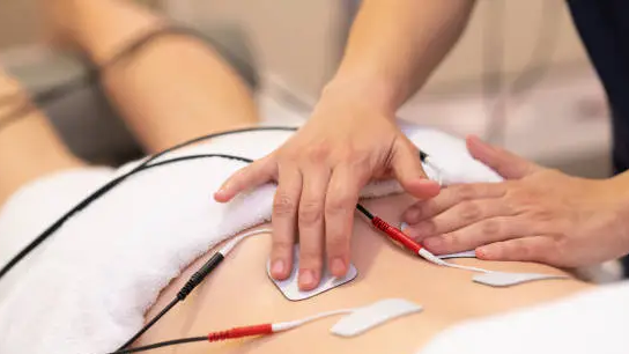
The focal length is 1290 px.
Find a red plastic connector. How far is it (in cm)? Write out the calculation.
Position in the image: (241, 332)
Endpoints: (207, 337), (272, 327)
Span in pixels = √((272 − 207)² + (337 − 327)²) = 66 px
Actual span ≈ 4.3 cm
Distance = focal length × actual span ÷ span in pixels = 1290 × 4.3 ÷ 66 = 84.0 cm
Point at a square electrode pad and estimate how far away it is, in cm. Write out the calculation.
Position in the image: (320, 288)
Endpoints: (272, 280), (355, 278)
Span in pixels = √((355 − 272)² + (280 − 278)²) = 83 px
Actual span ≈ 5.7 cm
Distance = focal length × actual span ÷ span in pixels = 1290 × 5.7 ÷ 83 = 88.6 cm
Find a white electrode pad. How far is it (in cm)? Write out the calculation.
Position in the image: (511, 278)
Endpoints: (472, 279), (565, 277)
Span in pixels = √((565 − 472)² + (279 − 277)²) = 93 px
Actual span ≈ 6.3 cm
Distance = focal length × actual span ÷ span in pixels = 1290 × 6.3 ÷ 93 = 87.4 cm
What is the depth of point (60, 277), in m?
0.933
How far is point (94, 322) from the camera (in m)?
0.903
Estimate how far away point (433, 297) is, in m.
0.856
